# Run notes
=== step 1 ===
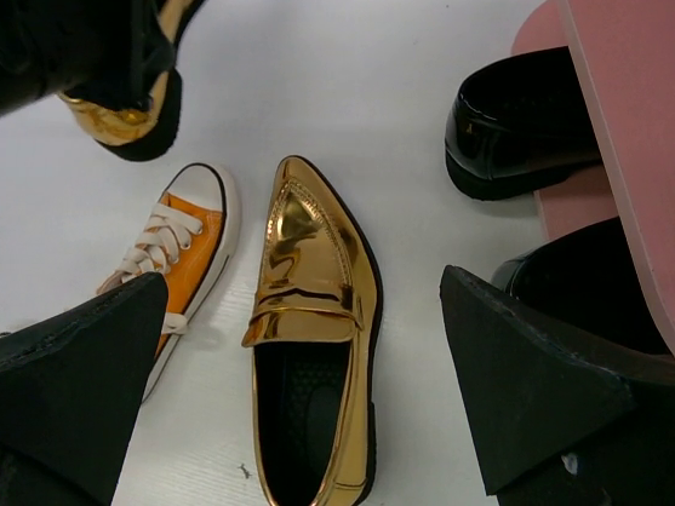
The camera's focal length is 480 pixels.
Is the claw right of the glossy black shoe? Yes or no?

no

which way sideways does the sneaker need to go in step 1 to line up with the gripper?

right

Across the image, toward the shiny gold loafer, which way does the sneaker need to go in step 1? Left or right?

right

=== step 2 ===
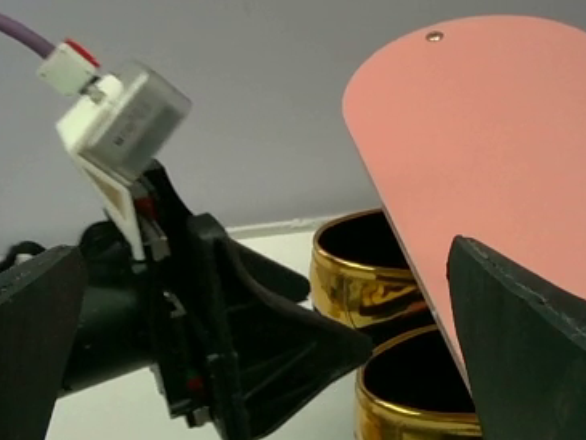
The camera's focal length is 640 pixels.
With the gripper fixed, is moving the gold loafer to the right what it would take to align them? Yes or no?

no

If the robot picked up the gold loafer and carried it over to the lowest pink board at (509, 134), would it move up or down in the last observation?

up

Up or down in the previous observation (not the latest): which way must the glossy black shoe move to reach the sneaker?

down

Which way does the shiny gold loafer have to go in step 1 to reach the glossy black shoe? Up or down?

up

